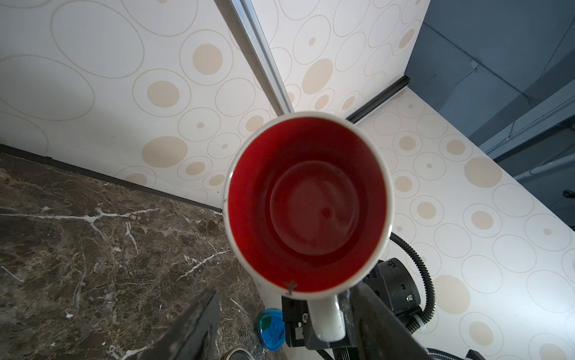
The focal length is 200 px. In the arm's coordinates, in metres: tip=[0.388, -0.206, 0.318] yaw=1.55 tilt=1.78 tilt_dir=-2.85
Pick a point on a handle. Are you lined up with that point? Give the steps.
Handle: at (326, 315)
Where the gripper would land if it went straight down: (283, 297)
Offset right in the picture ≈ 0.025 m
Offset up in the picture ≈ 0.008 m (measured in the arm's xy plane; from this camera angle, the point appears below the landing spot)
Picture right, in the arm's axes = (cos(yaw), sin(yaw)) = (cos(1.55), sin(1.55)) = (0.021, 1.000)
Picture up, in the arm's axes = (-sin(yaw), cos(yaw)) = (-1.000, 0.021)
Move = offset right × picture right + offset up × picture up = 0.025 × (0.021, 1.000) + 0.008 × (-1.000, 0.021) = (-0.007, 0.025) m
Goal = tip + move = (0.388, -0.206) + (-0.007, 0.025) = (0.381, -0.181) m
Distance to move = √((-0.007)² + 0.025²) = 0.026 m
Lined up (within 0.02 m)? 0.026 ≥ 0.02, so no
